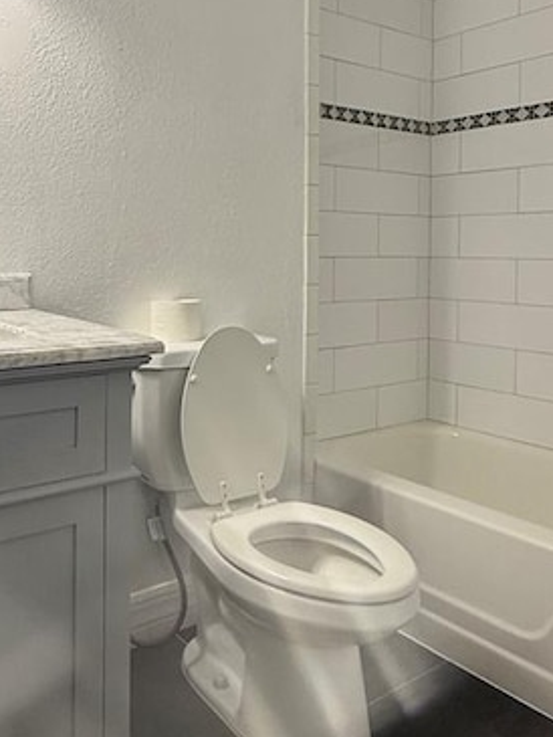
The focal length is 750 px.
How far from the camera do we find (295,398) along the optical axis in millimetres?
2388

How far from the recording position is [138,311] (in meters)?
1.97

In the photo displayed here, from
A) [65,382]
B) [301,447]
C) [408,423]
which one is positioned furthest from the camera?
[408,423]

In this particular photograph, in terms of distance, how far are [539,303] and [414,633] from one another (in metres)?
1.15

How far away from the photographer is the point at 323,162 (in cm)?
247

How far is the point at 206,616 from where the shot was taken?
191 cm

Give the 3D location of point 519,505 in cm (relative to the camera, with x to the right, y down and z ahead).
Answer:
(79, 43, 270)

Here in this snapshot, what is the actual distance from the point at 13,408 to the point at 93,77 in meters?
1.01

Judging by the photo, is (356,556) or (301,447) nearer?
(356,556)

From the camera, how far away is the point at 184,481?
1845 mm

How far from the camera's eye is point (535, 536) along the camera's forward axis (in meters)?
1.94

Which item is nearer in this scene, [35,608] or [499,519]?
[35,608]

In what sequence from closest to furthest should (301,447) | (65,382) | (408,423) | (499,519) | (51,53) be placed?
(65,382) < (51,53) < (499,519) < (301,447) < (408,423)

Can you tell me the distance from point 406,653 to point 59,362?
1388 mm

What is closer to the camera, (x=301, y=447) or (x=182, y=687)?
(x=182, y=687)

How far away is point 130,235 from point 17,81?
0.48 metres

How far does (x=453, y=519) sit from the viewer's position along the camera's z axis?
6.86 feet

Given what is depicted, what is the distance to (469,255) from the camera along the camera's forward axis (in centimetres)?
281

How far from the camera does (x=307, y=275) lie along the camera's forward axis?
2.35 m

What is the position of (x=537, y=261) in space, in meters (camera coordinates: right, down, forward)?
(0.86, -0.38, 2.62)

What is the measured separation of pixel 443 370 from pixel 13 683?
2.08m

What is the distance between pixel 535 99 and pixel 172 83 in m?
1.31

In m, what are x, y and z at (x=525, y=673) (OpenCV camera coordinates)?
(0.57, 0.69, 1.96)
